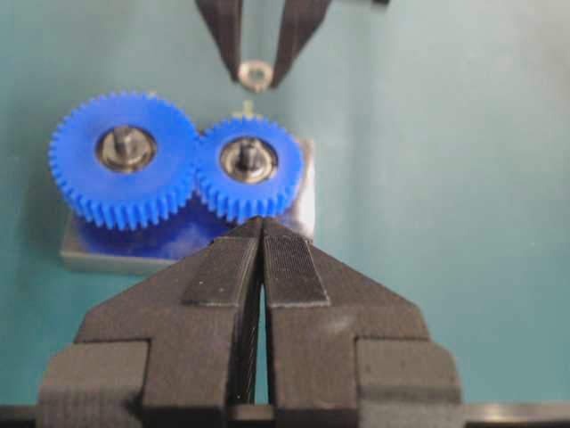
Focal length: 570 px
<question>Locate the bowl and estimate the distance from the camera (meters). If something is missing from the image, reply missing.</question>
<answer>missing</answer>
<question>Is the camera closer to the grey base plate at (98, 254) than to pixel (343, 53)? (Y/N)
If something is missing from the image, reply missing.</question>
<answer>Y.</answer>
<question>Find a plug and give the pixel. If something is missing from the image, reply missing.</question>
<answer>missing</answer>
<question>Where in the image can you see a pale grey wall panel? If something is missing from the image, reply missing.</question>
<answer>missing</answer>
